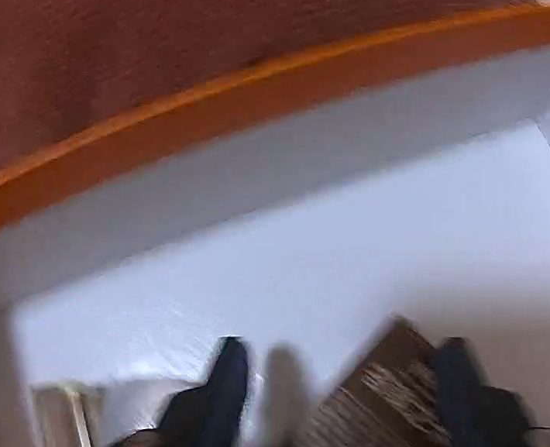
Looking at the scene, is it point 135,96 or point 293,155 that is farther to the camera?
point 135,96

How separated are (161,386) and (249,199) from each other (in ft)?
0.21

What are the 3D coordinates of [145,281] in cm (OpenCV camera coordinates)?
(-4.4, 1.9, 15.5)

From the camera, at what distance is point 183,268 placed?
155mm

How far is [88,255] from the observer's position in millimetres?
147

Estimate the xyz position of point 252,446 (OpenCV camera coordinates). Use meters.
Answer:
(-0.008, 0.067, 0.132)

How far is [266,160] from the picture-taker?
0.13 m

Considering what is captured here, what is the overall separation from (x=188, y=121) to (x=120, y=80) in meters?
0.06

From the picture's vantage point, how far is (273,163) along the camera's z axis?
5.29 inches

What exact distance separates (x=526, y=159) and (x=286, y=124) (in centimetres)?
9.2

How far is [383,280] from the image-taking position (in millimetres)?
145

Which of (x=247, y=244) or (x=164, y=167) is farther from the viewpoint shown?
(x=247, y=244)

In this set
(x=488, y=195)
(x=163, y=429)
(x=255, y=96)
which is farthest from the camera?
(x=488, y=195)

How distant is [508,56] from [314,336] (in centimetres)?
10.0

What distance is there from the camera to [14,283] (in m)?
0.15

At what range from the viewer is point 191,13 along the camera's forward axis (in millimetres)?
146

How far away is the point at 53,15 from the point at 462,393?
169mm

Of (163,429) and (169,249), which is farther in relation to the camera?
(169,249)

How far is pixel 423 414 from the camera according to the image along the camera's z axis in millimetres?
119

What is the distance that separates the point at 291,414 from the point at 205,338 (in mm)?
35

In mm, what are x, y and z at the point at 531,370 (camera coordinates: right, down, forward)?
(79, 46, 128)

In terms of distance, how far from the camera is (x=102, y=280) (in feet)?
0.52

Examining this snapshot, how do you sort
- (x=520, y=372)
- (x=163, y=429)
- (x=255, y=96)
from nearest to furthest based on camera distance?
1. (x=163, y=429)
2. (x=255, y=96)
3. (x=520, y=372)
